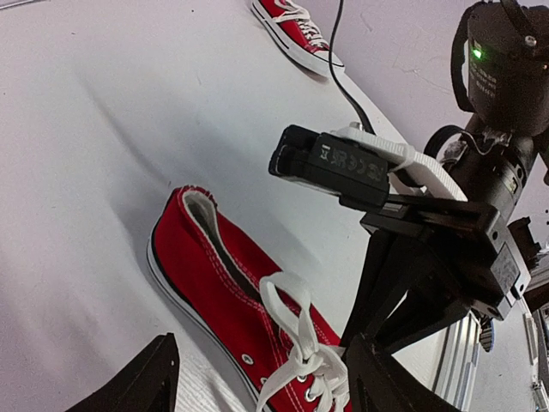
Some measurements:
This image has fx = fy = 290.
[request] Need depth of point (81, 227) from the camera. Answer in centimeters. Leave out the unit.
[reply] 17.6
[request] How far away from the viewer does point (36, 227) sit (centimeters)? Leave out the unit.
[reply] 15.7
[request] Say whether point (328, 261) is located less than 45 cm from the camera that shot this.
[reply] Yes.
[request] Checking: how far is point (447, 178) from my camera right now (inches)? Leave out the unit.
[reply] 4.9
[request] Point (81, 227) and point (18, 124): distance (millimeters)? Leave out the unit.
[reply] 113
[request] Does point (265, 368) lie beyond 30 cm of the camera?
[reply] No.
